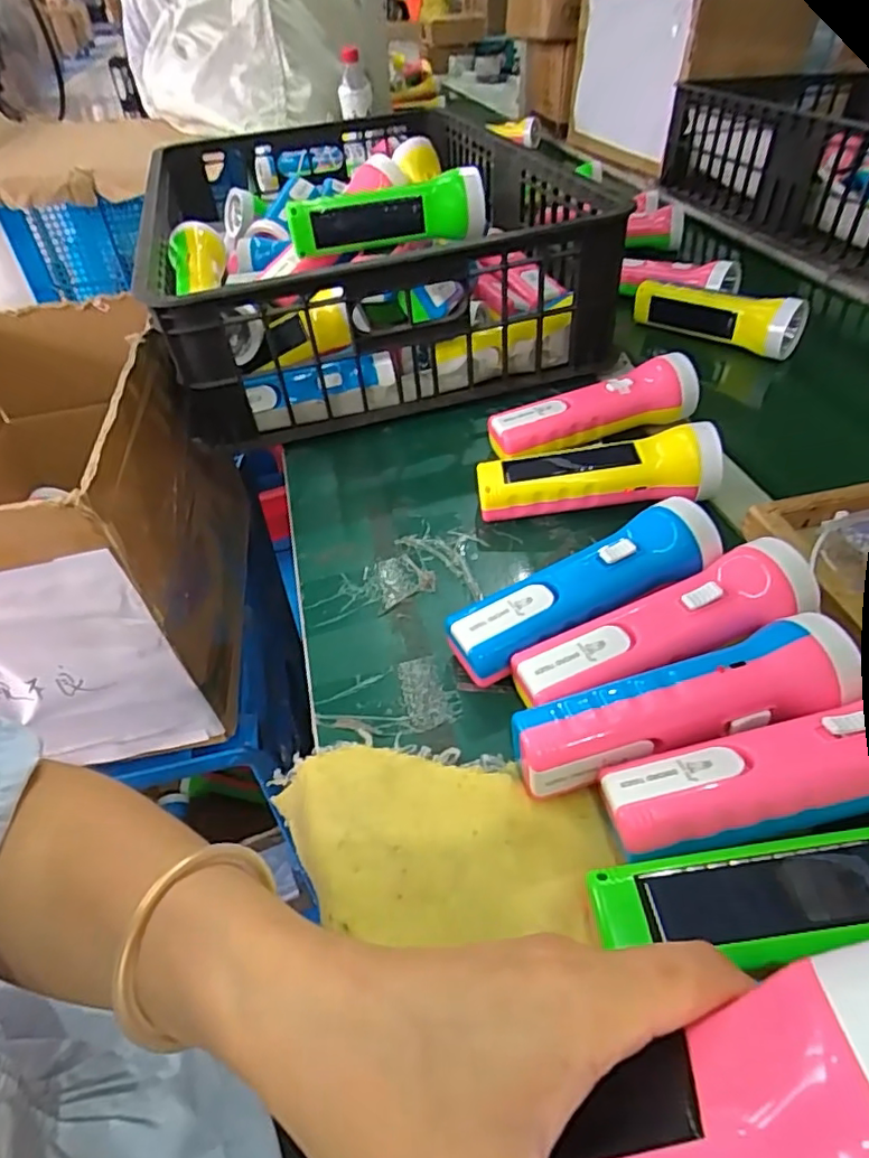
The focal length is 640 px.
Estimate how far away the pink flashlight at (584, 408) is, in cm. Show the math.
Opposite edges: (489, 440), (699, 380)
Actual size ≈ 17.2 cm
Apparent size = √((699 - 489)² + (440 - 380)²) = 218 px
Distance from the camera = focal length · actual size / apparent size = 640 · 17.2 / 218 = 50.5 cm
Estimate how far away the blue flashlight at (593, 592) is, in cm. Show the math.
Opposite edges: (456, 661), (712, 519)
Actual size ≈ 16.8 cm
Apparent size = √((712 - 456)² + (661 - 519)²) = 293 px
Distance from the camera = focal length · actual size / apparent size = 640 · 16.8 / 293 = 36.7 cm
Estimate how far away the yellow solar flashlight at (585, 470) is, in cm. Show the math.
Opposite edges: (477, 484), (724, 459)
Actual size ≈ 17.3 cm
Apparent size = √((724 - 477)² + (484 - 459)²) = 248 px
Distance from the camera = focal length · actual size / apparent size = 640 · 17.3 / 248 = 44.6 cm
